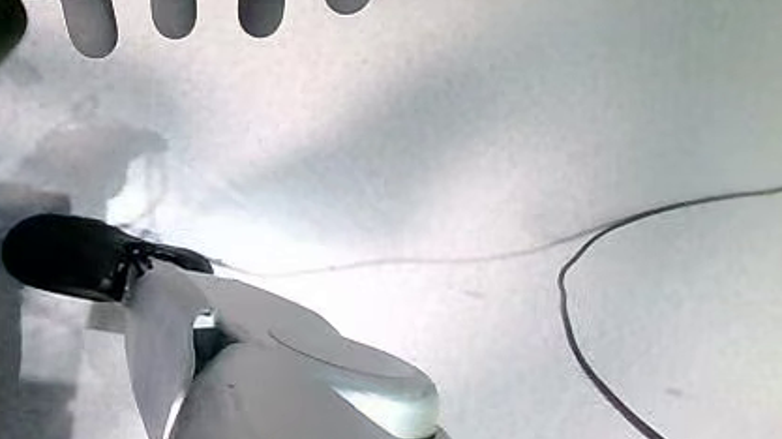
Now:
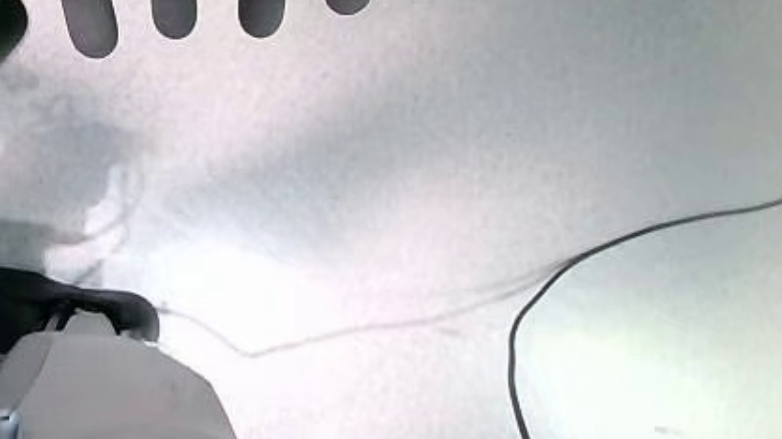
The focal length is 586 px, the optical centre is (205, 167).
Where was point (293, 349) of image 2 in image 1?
[332, 307]
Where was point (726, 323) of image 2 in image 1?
[743, 298]
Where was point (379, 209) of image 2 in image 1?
[413, 183]
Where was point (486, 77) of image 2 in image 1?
[517, 64]
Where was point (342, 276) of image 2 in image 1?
[378, 243]
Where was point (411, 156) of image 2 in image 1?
[444, 135]
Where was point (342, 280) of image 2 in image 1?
[378, 246]
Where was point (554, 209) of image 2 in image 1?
[578, 186]
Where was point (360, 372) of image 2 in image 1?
[393, 329]
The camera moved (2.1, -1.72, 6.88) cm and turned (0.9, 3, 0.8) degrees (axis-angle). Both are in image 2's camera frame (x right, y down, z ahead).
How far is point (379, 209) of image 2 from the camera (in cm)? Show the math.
In image 1: (413, 183)
Lens distortion: small
Without the rotation = (413, 183) rotated by (-0.9, -3, -0.8) degrees = (379, 189)
Disparity in y = 189 - 209 = -20 px
Pixels from centre = 189 - 167 = 22 px
Depth = (focal length * move down - pixels from centre * move ahead) / disparity = (586 * (-1.72) - 22 * 6.88) / (-20) = (-1007.92 - 151.36) / (-20) = -1159.28 / (-20) = 58.0 cm
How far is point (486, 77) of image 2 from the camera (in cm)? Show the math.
In image 1: (517, 64)
Lens distortion: small
Without the rotation = (517, 64) rotated by (-0.9, -3, -0.8) degrees = (477, 72)
Disparity in x = 477 - 486 = -9 px, too small to triangulate
Depth by eye ~ 62.3 cm
